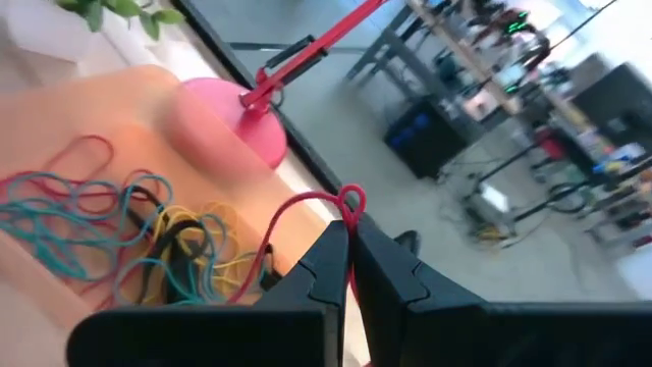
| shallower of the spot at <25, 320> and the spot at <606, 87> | the spot at <25, 320> |
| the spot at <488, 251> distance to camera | 2.8 m |
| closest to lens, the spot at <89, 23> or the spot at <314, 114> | the spot at <89, 23> |
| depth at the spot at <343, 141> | 2.5 m |
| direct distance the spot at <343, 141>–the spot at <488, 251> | 1.6 m |
